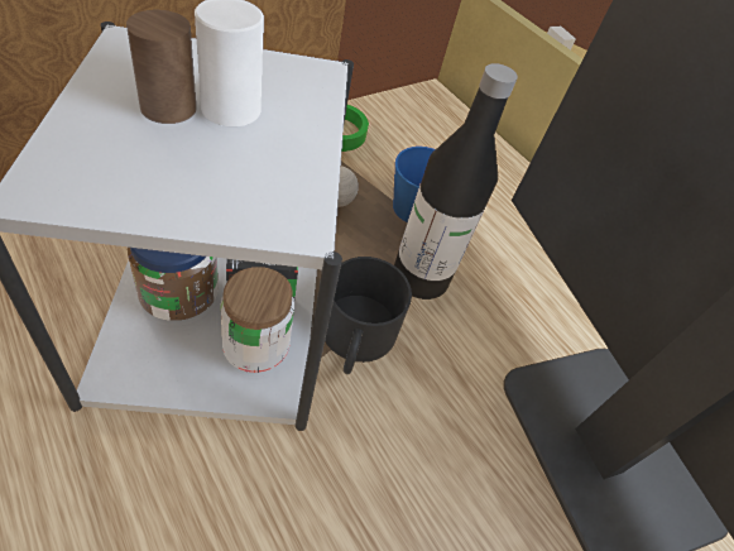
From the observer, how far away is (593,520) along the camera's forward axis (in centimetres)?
55.7

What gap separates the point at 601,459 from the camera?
0.58 m

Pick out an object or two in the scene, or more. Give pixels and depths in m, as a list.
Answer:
- mug (370,302): 0.676 m
- bottle (455,191): 0.553 m
- cylinder (163,65): 0.375 m
- monitor (685,207): 0.465 m

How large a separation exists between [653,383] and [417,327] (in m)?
0.26

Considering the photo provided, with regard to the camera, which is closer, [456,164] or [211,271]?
[456,164]

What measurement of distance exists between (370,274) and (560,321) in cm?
25.9

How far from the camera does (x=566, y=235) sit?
2.007ft

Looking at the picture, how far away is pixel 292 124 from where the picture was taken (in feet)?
1.44

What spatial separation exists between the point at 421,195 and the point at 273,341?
0.22 m

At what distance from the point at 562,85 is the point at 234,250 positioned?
0.66 metres

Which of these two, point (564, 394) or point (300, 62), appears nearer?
point (300, 62)

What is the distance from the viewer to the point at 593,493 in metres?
0.57

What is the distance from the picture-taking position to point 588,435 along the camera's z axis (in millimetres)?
595

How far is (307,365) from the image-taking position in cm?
46.7

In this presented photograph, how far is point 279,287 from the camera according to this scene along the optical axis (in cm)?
53.5

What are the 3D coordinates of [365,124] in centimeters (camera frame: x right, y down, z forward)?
(-0.2, -24.0, 85.8)

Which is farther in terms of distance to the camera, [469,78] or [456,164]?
[469,78]

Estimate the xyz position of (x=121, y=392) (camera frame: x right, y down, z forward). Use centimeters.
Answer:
(-24.0, 11.3, 54.8)
